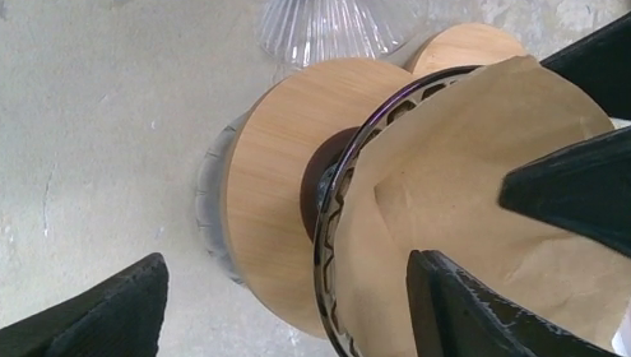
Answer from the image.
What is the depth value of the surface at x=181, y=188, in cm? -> The depth is 30.4 cm.
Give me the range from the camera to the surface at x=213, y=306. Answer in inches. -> Maybe 12.2 in.
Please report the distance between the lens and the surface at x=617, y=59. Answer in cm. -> The depth is 18.9 cm.
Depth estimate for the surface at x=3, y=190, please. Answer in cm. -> Depth: 26.7 cm.
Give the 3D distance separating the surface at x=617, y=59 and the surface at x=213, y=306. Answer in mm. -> Approximately 234 mm.
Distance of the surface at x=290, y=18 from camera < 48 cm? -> Yes
